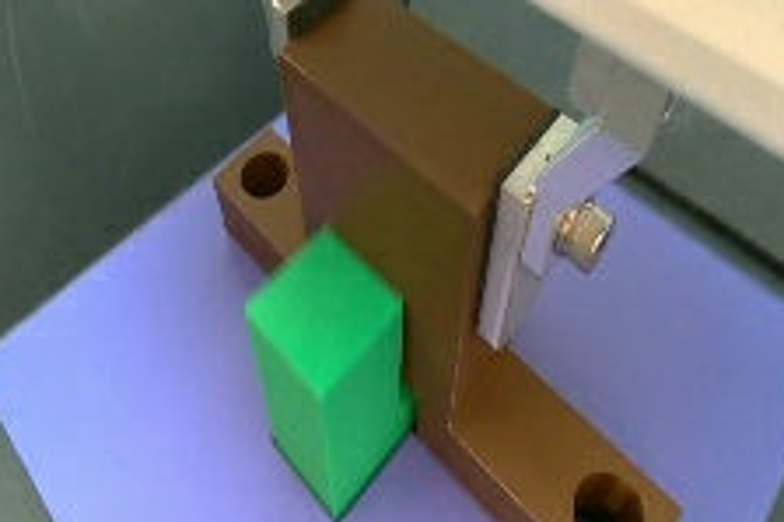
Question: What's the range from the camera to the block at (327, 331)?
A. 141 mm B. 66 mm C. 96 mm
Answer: A

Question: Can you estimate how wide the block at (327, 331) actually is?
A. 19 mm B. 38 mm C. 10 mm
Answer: B

